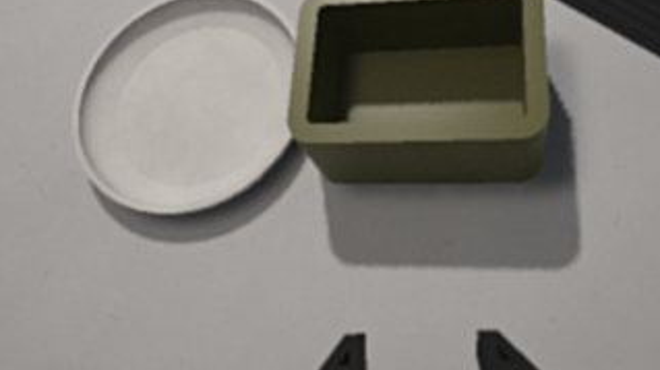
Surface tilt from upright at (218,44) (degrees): 90 degrees
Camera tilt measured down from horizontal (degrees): 66 degrees
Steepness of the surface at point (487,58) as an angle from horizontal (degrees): 1 degree
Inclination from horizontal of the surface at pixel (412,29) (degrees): 90 degrees
